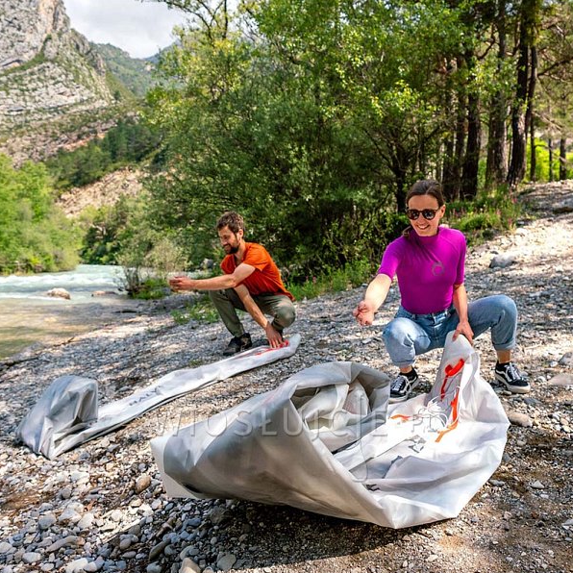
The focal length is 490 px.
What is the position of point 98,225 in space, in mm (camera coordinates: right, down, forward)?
(-22799, -7513, 61287)

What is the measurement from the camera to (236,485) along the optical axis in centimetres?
231

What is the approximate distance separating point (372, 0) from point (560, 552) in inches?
475

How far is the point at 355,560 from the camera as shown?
2.15 meters

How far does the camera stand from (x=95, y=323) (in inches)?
553

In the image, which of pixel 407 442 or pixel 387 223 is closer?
pixel 407 442

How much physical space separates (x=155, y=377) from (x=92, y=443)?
183 centimetres

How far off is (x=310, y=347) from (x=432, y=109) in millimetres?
7711

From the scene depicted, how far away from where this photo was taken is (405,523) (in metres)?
2.19

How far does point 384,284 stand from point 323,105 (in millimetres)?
8759

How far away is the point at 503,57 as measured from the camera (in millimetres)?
12946

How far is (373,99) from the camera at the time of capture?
10.3 meters

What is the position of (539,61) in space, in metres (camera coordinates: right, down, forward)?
(9.39, -8.36, 17.33)

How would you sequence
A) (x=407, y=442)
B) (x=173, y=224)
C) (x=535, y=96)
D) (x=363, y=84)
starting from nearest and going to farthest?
1. (x=407, y=442)
2. (x=363, y=84)
3. (x=173, y=224)
4. (x=535, y=96)

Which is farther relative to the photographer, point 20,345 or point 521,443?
point 20,345

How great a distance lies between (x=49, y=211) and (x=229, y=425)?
5151cm

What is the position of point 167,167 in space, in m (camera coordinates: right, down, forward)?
(-3.24, -3.27, 13.60)

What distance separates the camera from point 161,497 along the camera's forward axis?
120 inches

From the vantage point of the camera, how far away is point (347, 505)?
2170 millimetres

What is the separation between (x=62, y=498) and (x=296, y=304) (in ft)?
19.7

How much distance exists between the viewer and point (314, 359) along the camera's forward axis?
5.23 meters

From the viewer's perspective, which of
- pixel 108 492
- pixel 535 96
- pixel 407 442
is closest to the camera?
pixel 407 442

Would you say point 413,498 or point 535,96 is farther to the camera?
point 535,96
